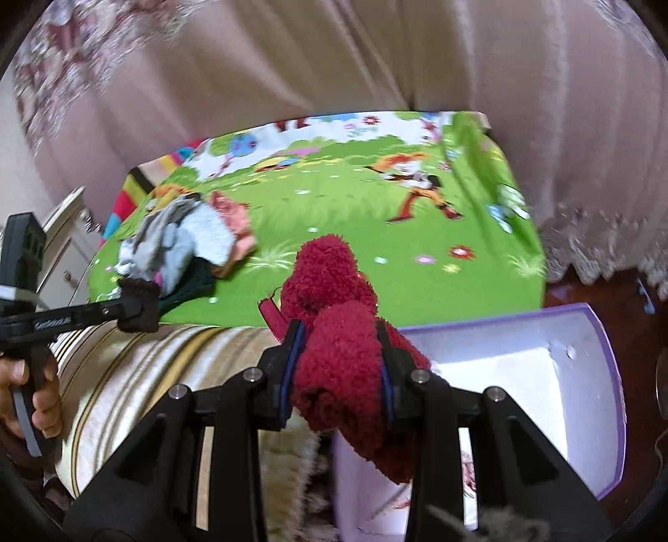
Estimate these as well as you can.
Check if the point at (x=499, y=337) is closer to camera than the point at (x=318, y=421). no
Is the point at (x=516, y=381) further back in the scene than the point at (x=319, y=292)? yes
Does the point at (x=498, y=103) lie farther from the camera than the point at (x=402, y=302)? yes
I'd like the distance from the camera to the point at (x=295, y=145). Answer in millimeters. I'd say 679mm.
